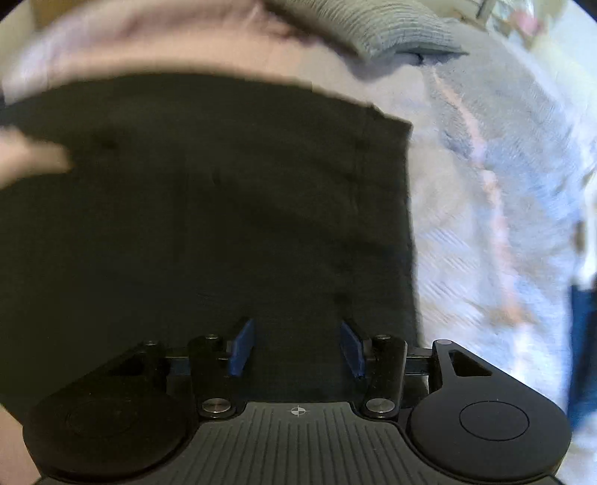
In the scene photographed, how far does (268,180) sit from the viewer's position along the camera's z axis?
0.211 metres

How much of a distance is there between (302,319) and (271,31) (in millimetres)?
512

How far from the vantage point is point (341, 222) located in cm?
19.9

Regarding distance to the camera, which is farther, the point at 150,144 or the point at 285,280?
the point at 150,144

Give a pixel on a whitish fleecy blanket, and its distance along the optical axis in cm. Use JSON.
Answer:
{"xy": [485, 208], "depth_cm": 23.2}

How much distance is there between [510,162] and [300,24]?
1.341 feet

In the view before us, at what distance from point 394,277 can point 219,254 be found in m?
0.122

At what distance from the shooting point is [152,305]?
164mm

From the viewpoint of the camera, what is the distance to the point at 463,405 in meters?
0.052

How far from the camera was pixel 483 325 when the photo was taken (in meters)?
0.174

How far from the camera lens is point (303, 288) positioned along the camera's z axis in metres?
0.178

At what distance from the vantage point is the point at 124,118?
9.79 inches

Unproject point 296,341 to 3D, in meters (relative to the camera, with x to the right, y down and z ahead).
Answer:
(0.002, 0.050, 0.162)

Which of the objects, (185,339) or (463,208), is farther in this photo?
(463,208)

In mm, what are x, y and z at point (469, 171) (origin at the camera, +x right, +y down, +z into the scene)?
(199, -98, 257)

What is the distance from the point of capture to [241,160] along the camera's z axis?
0.221 metres

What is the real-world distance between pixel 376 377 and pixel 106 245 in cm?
19.9

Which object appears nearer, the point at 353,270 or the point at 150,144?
the point at 353,270
